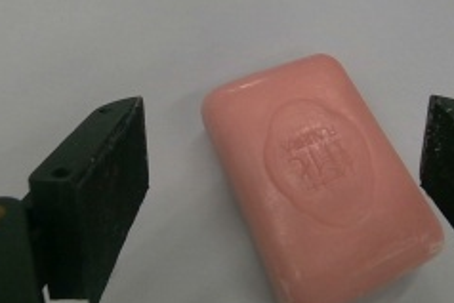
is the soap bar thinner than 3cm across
No

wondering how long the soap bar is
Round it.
Roughly 7cm

